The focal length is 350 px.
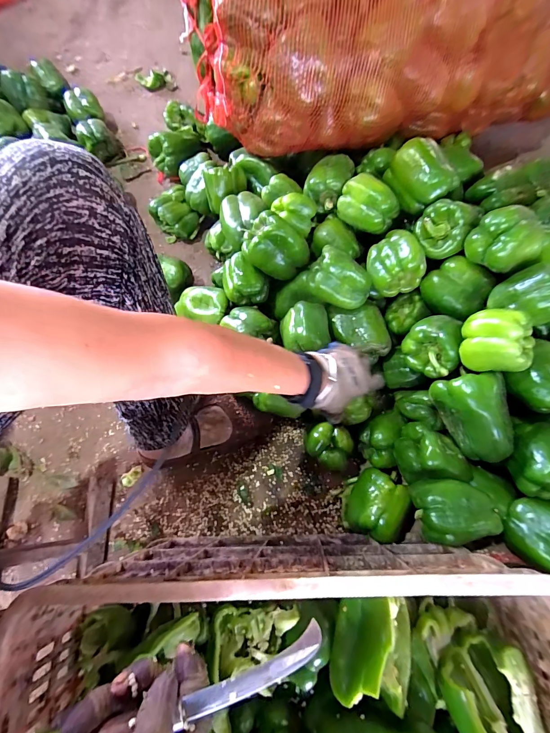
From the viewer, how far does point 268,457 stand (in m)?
0.62

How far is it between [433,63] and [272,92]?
27.2 centimetres

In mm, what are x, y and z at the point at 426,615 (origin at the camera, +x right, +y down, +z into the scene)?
(170, 279, 388)

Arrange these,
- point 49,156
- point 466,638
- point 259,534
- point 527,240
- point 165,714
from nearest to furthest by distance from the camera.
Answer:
1. point 165,714
2. point 49,156
3. point 466,638
4. point 527,240
5. point 259,534

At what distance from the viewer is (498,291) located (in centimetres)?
47.8

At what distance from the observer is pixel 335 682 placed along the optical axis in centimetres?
33.4

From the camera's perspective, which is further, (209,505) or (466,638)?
(209,505)

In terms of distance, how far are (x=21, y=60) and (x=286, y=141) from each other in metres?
1.06

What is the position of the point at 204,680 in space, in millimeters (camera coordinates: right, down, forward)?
(-52, 233, 258)

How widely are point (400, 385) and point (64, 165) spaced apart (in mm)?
515

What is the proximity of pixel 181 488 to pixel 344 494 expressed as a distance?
285 millimetres

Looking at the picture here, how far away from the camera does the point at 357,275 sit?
1.697 feet

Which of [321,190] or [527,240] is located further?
[321,190]

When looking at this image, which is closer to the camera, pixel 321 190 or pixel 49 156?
pixel 49 156

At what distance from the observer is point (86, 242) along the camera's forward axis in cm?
30.1

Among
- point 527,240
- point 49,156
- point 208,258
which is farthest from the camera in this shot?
point 208,258

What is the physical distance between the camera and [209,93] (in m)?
0.64

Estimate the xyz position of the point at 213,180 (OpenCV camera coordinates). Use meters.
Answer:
(-0.114, -0.344, 0.641)

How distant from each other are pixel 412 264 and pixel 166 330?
393 millimetres

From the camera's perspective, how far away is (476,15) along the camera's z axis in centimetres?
54.4

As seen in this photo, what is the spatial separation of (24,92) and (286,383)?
1023 millimetres

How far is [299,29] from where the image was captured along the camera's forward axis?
48.5cm

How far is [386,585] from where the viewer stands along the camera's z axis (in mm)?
297
